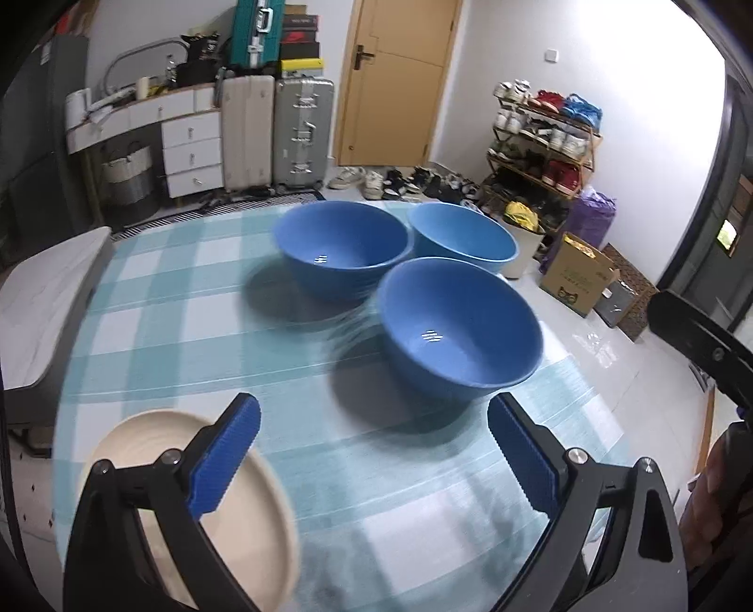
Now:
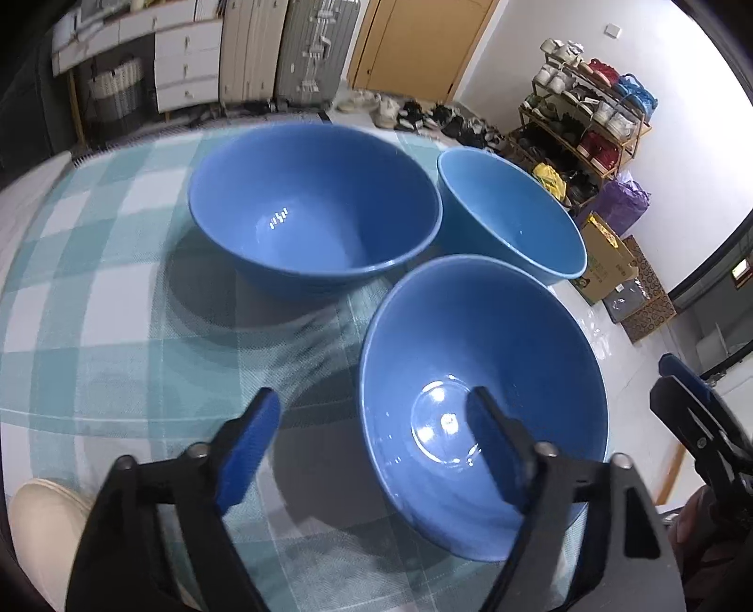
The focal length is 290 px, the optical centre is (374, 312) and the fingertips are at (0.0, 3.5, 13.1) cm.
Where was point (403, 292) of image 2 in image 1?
[393, 277]
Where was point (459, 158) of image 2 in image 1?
[423, 209]
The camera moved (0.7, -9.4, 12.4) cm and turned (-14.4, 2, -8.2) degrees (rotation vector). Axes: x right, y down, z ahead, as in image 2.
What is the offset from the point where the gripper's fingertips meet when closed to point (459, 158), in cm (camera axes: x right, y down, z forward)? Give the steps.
Same point in image 1: (423, 209)
Lens distortion: too large to triangulate
Depth ≈ 24.4 cm
Right of the camera ≈ 8.3 cm
Down from the camera ≈ -15.0 cm
From the fingertips = (right, down, depth) − fingertips = (8.3, -15.0, 24.4) − (0.0, 3.5, 13.1) = (8.3, -18.5, 11.3) cm
If I closed now, would that point be between the fingertips? no
